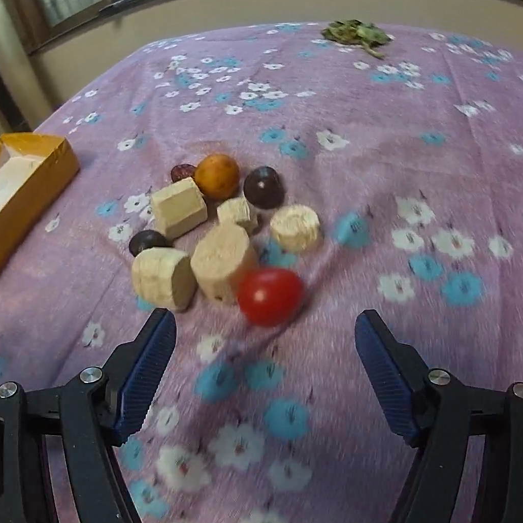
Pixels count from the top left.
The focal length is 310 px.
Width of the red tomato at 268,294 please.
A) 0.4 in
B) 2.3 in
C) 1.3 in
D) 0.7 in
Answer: C
